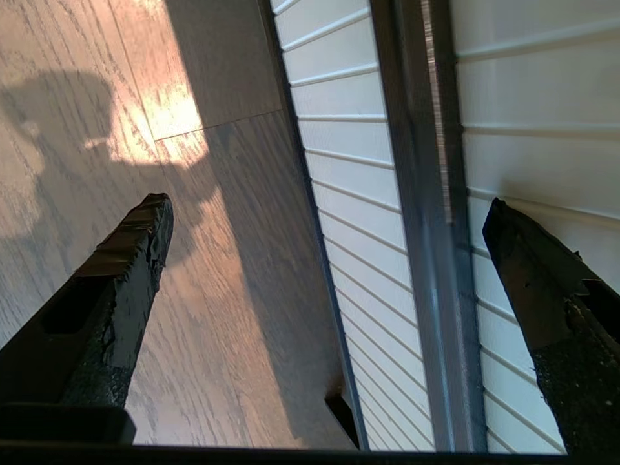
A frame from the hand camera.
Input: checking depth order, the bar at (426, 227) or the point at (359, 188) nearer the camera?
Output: The bar at (426, 227).
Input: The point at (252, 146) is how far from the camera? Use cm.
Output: I'd estimate 38.5 cm.
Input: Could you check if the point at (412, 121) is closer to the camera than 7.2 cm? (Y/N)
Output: N
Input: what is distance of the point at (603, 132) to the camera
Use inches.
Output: Somewhere near 3.8 in.
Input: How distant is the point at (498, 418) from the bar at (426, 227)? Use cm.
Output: Roughly 8.6 cm.
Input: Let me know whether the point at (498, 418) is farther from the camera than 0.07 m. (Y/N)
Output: Y
